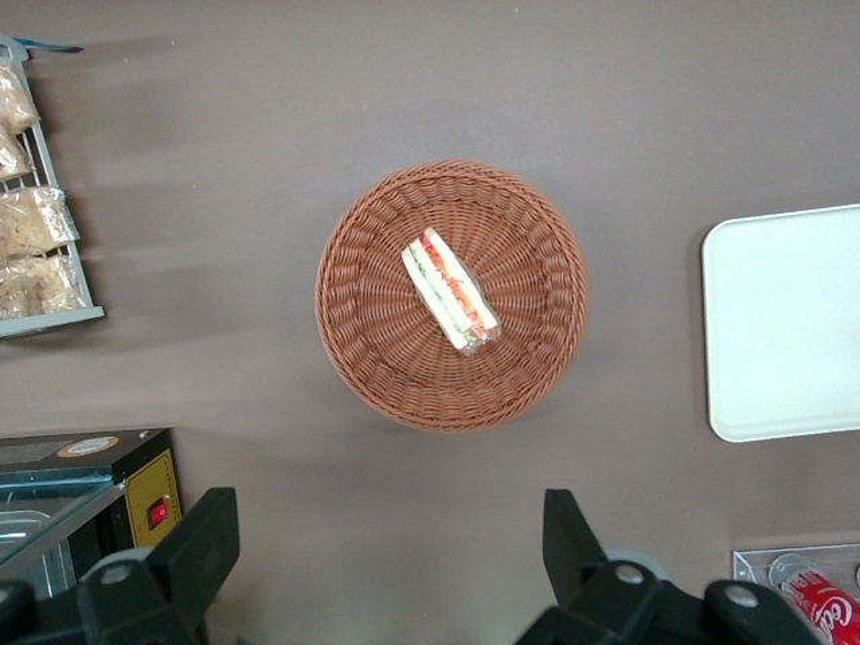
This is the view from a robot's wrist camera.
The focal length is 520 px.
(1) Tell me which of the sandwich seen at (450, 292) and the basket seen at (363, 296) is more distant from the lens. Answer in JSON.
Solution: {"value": "basket"}
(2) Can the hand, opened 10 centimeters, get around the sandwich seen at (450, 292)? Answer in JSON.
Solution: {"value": true}
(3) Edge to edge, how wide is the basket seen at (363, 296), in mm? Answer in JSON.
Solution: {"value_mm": 293}
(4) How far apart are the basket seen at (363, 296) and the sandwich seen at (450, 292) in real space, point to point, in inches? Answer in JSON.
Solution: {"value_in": 5.2}
